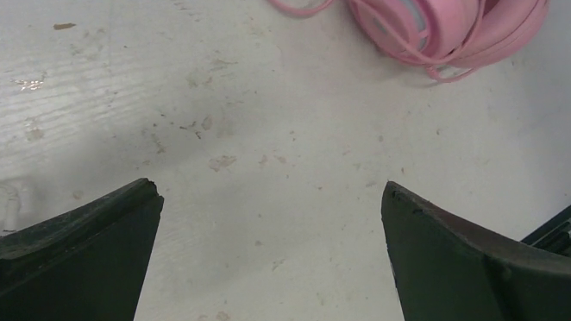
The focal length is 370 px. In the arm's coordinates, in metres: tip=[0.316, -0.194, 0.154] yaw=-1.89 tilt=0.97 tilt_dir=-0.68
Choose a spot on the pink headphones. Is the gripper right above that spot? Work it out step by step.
Pink headphones: pixel (426, 3)
Spot straight below the gripper: (186, 167)
Offset right in the picture ≈ 0.143 m
Offset up in the picture ≈ 0.116 m
Picture right, in the arm's axes = (cos(yaw), sin(yaw)) = (cos(-1.89), sin(-1.89)) = (-0.314, -0.949)
Picture up, in the arm's axes = (-sin(yaw), cos(yaw)) = (0.949, -0.314)
Move = offset right · picture right + offset up · picture up = 0.143 · (-0.314, -0.949) + 0.116 · (0.949, -0.314) = (0.065, -0.172) m
New position = tip + move = (0.316, -0.194) + (0.065, -0.172) = (0.381, -0.366) m
Distance to move = √(0.065² + (-0.172)²) = 0.184 m
Lined up (within 0.02 m)? 0.184 ≥ 0.02, so no
